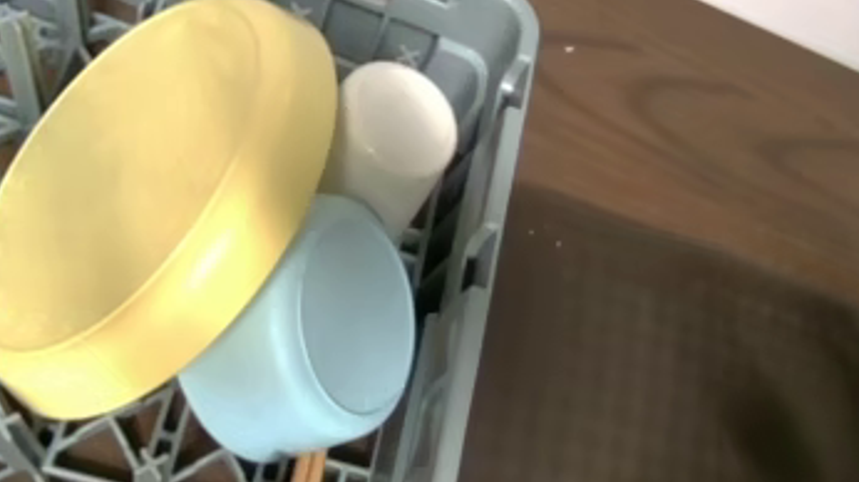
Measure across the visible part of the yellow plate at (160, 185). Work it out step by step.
True size ≈ 16.4 cm
Edge pixels: (11, 389), (291, 15)
Apparent size = √((291 - 11)² + (389 - 15)²) = 467 px
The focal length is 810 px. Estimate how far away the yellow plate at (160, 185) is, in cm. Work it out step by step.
Distance from the camera = focal length × true size / apparent size = 810 × 16.4 / 467 = 28.4 cm
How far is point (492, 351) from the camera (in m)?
0.443
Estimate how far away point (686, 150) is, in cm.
53.4
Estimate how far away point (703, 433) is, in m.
0.472
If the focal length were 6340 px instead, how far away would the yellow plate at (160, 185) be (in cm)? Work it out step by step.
Distance from the camera = focal length × true size / apparent size = 6340 × 16.4 / 467 = 222.6 cm
